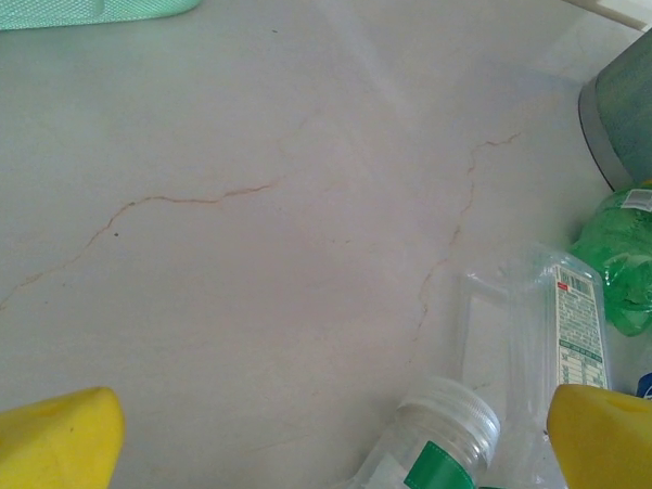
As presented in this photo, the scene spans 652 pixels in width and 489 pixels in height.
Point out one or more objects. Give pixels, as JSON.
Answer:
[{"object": "flattened clear bottle", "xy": [560, 326]}, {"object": "clear white-capped bottle", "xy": [446, 440]}]

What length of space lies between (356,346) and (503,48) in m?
0.33

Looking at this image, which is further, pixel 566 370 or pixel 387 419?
pixel 387 419

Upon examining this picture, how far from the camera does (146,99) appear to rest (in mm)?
215

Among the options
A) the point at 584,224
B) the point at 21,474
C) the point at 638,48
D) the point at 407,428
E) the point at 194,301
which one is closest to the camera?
the point at 21,474

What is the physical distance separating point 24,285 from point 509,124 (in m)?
0.34

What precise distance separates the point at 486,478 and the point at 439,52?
0.30 metres

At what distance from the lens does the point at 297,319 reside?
0.658 feet

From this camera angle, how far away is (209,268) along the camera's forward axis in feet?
0.63

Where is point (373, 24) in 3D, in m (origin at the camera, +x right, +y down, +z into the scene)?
(0.036, -0.166, 0.322)

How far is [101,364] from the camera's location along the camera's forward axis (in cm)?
16.0

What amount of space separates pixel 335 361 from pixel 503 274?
0.442 feet

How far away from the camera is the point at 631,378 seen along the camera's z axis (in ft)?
0.92

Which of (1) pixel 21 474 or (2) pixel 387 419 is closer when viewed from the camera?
(1) pixel 21 474

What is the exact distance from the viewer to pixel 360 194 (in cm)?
24.8

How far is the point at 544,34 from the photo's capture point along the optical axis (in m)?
0.44

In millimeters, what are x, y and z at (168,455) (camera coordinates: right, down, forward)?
(-59, 79, 157)

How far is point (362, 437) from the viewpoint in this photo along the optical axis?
19.0 centimetres
